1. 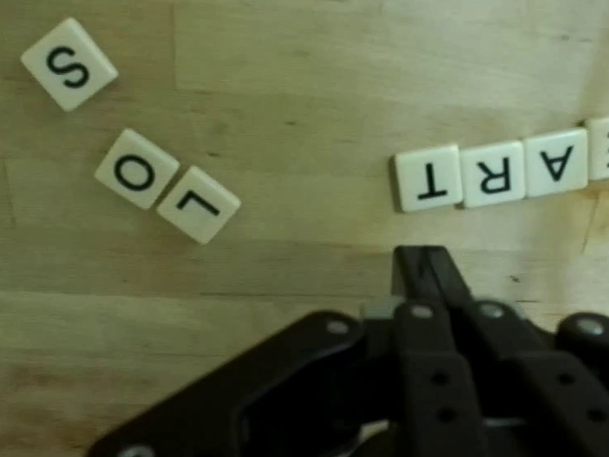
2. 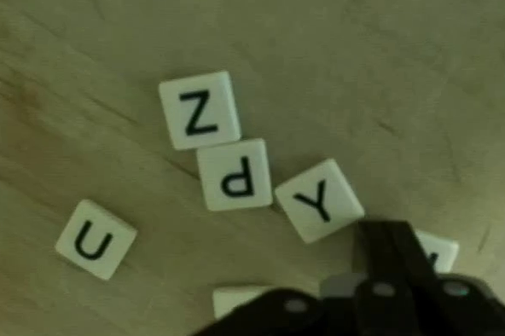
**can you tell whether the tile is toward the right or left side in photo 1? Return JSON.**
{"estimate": "left"}

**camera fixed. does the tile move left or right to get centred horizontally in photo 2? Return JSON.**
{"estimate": "right"}

